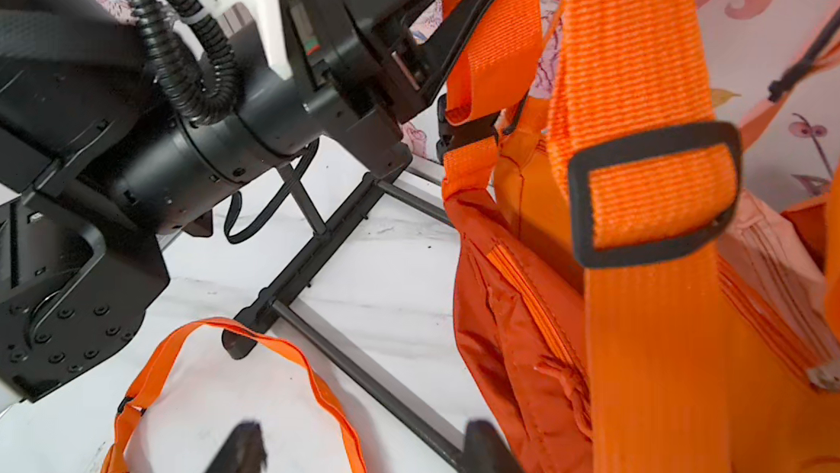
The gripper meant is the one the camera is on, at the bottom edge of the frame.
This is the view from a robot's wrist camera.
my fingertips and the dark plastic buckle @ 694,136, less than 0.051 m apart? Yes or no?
no

